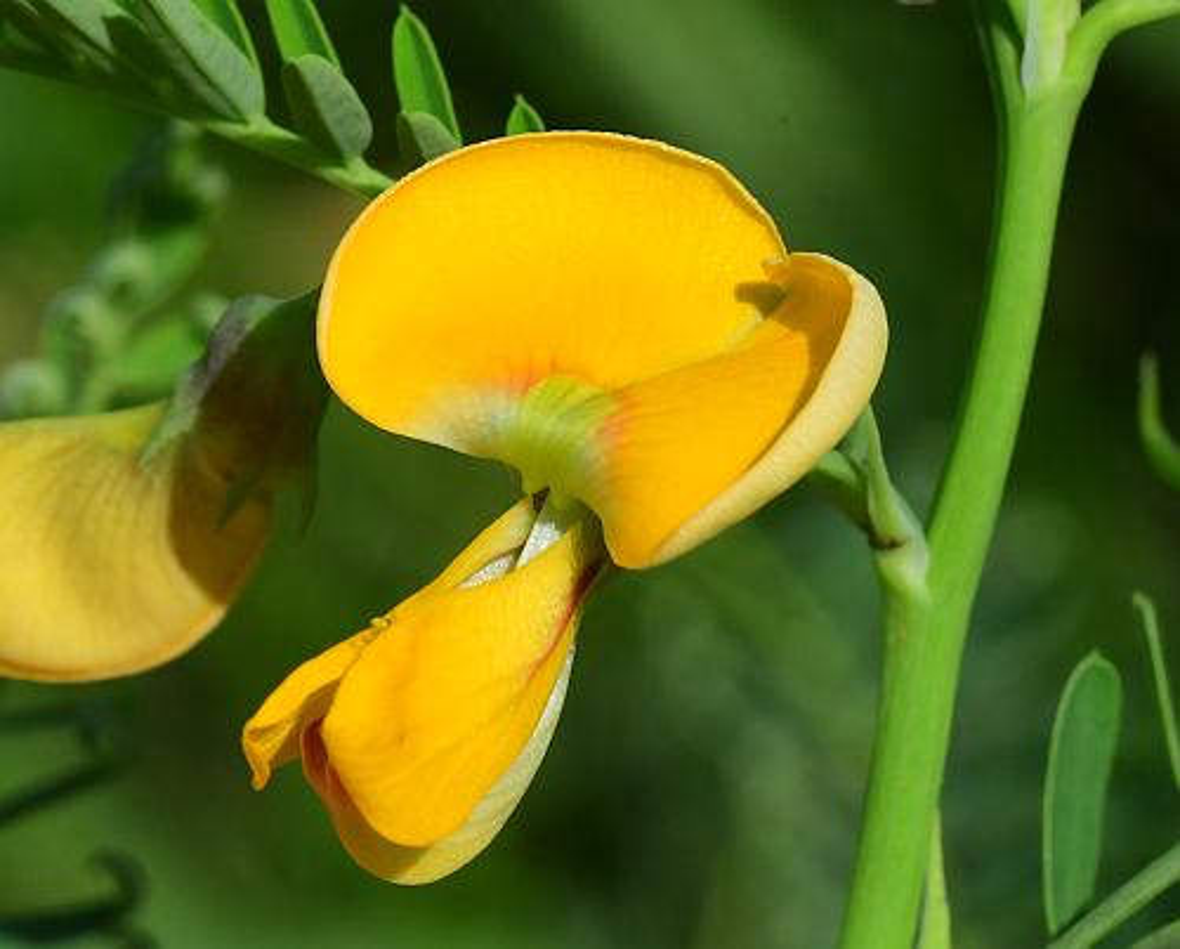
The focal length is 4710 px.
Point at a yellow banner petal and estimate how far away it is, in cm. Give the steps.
Location: (536, 279)
Edges: (319, 341), (768, 218)
Span in pixels = √((768 - 319)² + (341 - 218)²) = 466 px
Actual span ≈ 1.6 cm
Distance = focal length × actual span / span in pixels = 4710 × 1.6 / 466 = 16.2 cm
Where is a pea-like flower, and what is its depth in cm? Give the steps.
Location: (591, 423)
Edges: (350, 848), (697, 161)
Span in pixels = √((697 - 350)² + (848 - 161)²) = 770 px
Actual span ≈ 2.6 cm
Distance = focal length × actual span / span in pixels = 4710 × 2.6 / 770 = 15.9 cm
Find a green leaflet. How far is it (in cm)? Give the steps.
Location: (1079, 787)
Edges: (1056, 933), (1096, 652)
Span in pixels = √((1096 - 1056)² + (933 - 652)²) = 284 px
Actual span ≈ 1.1 cm
Distance = focal length × actual span / span in pixels = 4710 × 1.1 / 284 = 18.2 cm
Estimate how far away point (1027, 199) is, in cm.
16.9
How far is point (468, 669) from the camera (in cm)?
16.0
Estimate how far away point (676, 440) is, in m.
0.160
